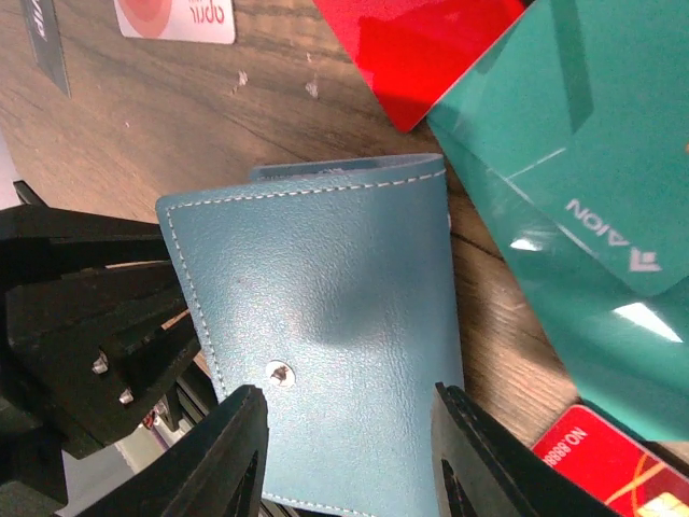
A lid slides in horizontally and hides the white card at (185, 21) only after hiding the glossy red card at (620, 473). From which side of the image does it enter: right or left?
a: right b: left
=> a
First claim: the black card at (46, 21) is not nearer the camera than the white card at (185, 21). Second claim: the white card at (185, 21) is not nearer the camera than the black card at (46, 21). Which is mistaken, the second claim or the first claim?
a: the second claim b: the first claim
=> a
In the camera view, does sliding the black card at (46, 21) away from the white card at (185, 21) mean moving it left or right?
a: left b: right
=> a
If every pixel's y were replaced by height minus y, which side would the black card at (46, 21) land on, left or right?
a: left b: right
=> a
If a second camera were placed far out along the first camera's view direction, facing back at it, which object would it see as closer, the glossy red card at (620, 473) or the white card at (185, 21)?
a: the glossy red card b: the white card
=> b
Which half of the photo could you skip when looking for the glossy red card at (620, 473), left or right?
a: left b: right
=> a
